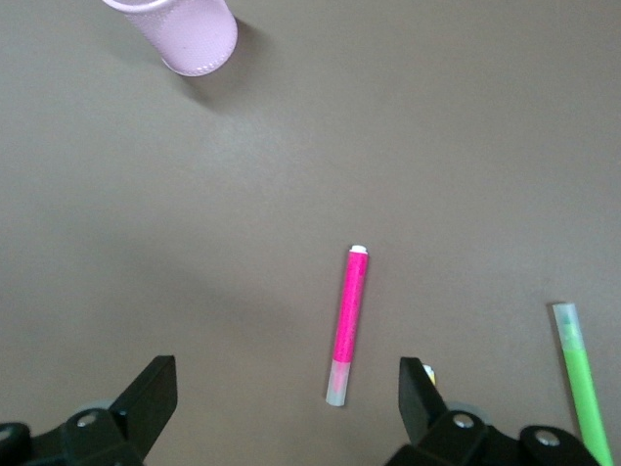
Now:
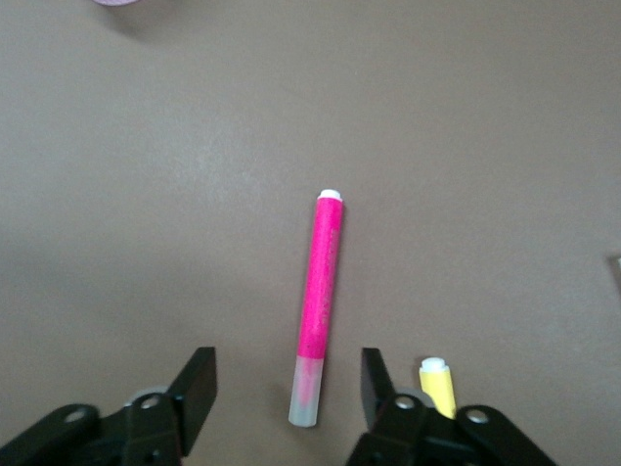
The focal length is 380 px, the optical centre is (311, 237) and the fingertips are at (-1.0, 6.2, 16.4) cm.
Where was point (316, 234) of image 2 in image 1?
[348, 277]
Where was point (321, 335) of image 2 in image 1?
[350, 346]
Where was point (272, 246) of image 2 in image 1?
[314, 281]
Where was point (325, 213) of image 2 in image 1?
[355, 263]
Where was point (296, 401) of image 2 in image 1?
[331, 389]
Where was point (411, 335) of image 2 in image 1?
[410, 348]
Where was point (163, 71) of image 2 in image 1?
[232, 137]
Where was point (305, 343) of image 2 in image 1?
[339, 351]
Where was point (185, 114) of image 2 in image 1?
[249, 173]
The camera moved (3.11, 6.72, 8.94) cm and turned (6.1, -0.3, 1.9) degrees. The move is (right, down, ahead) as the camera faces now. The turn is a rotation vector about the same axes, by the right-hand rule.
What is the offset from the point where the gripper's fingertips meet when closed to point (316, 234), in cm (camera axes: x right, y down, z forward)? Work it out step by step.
Same point in image 1: (348, 277)
Lens distortion: small
Corrected for the turn = (348, 277) rotated by (-6.1, 0.3, -1.9) degrees = (353, 317)
Parallax in y = 317 - 234 = 83 px
Pixels from centre = 317 - 237 = 80 px
Depth = (focal length * move down - pixels from centre * move ahead) / parallax = (380 * 6.72 - 80 * 8.94) / 83 = (2553.6 - 715.2) / 83 = 1838.4 / 83 = 22.1 cm
Right of the camera = (x - centre x) * depth / focal length = (316 - 311) * 22.1 / 380 = 0.3 cm
Down from the camera = (y - centre y) * depth / focal length = (234 - 237) * 22.1 / 380 = -0.2 cm
Offset = (right, down, depth) - fingertips = (0.3, -0.2, 22.1) - (-1.0, 6.2, 16.4) = (1.3, -6.4, 5.7) cm
Between the fingers? no
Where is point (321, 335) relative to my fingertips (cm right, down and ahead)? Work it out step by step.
Same point in image 1: (350, 346)
Lens distortion: small
Corrected for the turn = (350, 346) rotated by (-6.1, 0.3, -1.9) degrees = (358, 390)
Parallax in y = 390 - 335 = 55 px
Pixels from centre = 390 - 237 = 153 px
Depth = (focal length * move down - pixels from centre * move ahead) / parallax = (380 * 6.72 - 153 * 8.94) / 55 = (2553.6 - 1367.82) / 55 = 1185.78 / 55 = 21.6 cm
Right of the camera = (x - centre x) * depth / focal length = (321 - 311) * 21.6 / 380 = 0.6 cm
Down from the camera = (y - centre y) * depth / focal length = (335 - 237) * 21.6 / 380 = 5.6 cm
Offset = (right, down, depth) - fingertips = (0.6, 5.6, 21.6) - (-1.0, 6.2, 16.4) = (1.6, -0.6, 5.2) cm
Between the fingers? no
